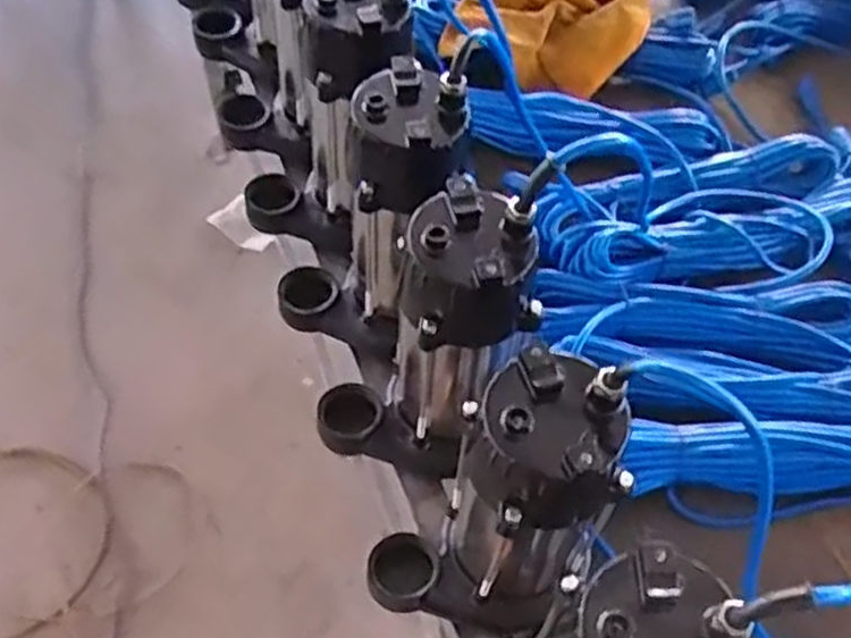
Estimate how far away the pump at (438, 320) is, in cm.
61.3
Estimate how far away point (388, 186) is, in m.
0.622
